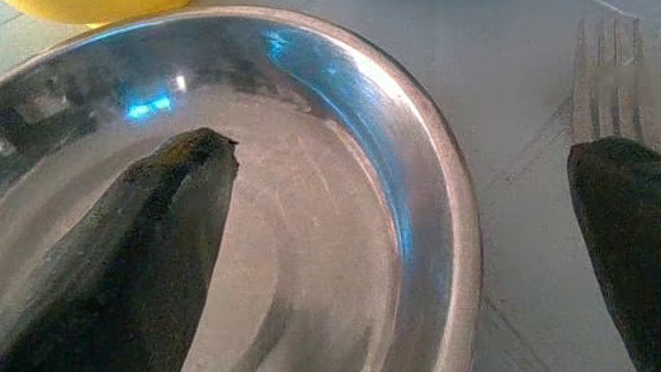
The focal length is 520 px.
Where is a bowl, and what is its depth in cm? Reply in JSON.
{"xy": [338, 326], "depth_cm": 12.2}
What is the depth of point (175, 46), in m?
0.166
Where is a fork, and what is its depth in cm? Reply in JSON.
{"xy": [610, 89], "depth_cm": 16.2}
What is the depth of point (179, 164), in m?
0.078
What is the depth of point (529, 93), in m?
0.165
